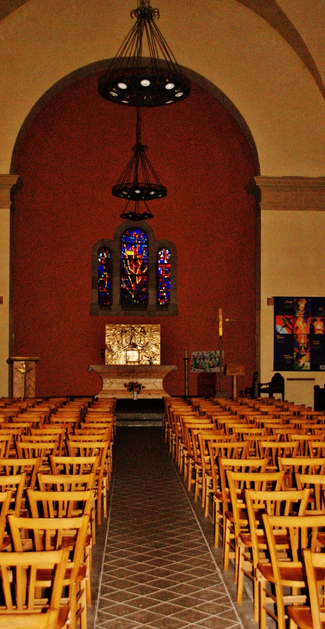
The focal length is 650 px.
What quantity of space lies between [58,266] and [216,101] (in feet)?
23.1

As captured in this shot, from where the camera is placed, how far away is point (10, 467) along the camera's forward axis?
645 cm

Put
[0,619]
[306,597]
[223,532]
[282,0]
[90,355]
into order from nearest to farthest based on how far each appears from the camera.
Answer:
1. [0,619]
2. [306,597]
3. [223,532]
4. [282,0]
5. [90,355]

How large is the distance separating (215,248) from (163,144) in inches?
141

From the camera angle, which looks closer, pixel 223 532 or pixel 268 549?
pixel 268 549

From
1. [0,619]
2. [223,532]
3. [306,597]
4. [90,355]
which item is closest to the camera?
[0,619]

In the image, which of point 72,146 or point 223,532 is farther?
point 72,146

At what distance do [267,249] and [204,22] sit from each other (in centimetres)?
657

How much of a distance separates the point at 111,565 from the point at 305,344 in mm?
12897

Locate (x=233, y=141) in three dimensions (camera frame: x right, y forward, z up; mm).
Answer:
(2193, 19984, 5334)

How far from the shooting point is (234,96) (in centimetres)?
1788

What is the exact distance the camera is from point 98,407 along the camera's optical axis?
10.6m

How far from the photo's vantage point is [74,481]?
14.0 ft

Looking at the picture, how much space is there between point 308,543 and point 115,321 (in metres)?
15.2

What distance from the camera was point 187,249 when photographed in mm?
19844

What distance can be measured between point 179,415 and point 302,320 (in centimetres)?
872

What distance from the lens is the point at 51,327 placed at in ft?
63.4

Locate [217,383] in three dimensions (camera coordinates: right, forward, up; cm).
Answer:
(169, 1978, -210)

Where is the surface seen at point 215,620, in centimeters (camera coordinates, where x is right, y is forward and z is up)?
(33, 399, -189)

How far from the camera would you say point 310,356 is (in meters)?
17.2

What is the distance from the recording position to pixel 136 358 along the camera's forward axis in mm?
18547

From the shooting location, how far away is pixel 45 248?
19453 millimetres

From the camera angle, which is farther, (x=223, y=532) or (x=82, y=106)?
(x=82, y=106)
